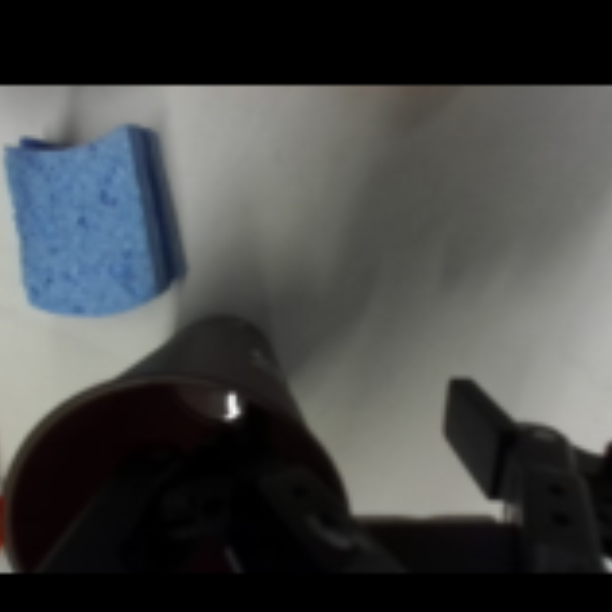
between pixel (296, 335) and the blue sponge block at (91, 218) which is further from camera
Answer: pixel (296, 335)
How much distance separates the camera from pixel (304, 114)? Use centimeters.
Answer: 21.7 cm
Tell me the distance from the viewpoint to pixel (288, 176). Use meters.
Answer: 0.223 m
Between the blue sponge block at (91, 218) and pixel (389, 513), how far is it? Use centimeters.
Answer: 22.4 cm
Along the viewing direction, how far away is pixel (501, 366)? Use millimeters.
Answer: 247 mm
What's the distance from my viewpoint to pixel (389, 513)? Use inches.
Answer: 10.7 in
